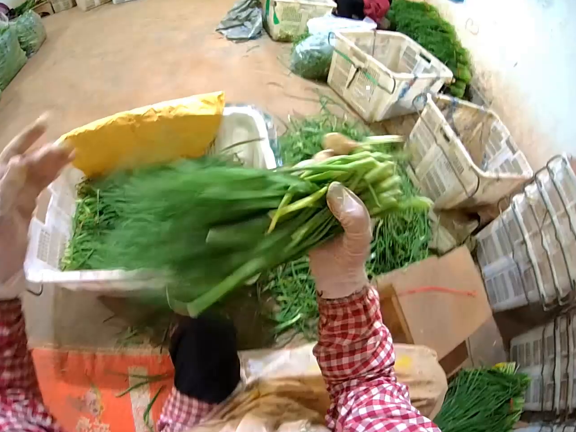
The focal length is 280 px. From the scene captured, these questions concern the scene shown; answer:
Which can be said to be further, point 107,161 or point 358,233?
point 107,161

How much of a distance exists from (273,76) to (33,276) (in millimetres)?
1500

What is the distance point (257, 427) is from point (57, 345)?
2.768ft

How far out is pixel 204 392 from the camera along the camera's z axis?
14.53 inches

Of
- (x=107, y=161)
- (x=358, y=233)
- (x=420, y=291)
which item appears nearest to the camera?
(x=358, y=233)

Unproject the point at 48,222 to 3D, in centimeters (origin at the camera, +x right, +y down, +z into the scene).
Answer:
(-67.2, 0.8, 56.1)

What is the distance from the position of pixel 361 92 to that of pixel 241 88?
63.5cm

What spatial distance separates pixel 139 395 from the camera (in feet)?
2.023

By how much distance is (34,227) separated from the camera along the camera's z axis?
0.510 metres

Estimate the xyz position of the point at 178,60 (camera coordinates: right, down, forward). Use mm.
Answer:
(-642, -974, 1405)

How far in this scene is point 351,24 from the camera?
1.338m

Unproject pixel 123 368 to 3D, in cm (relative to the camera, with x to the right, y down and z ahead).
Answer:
(-50.7, 48.0, 65.1)

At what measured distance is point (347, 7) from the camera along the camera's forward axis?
1635mm

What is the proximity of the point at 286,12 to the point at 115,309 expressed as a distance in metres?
2.022

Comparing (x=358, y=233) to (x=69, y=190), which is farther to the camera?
(x=69, y=190)

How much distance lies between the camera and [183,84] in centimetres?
127.7

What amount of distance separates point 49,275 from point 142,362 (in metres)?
0.422

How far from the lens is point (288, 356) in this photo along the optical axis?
1.815 feet

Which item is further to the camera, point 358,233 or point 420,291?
point 420,291

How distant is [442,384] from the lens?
0.397 metres

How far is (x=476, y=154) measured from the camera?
136.8cm

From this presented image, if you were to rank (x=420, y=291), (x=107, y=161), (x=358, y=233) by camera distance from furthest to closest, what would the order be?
(x=107, y=161) → (x=420, y=291) → (x=358, y=233)

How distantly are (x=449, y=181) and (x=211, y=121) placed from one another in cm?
96.8
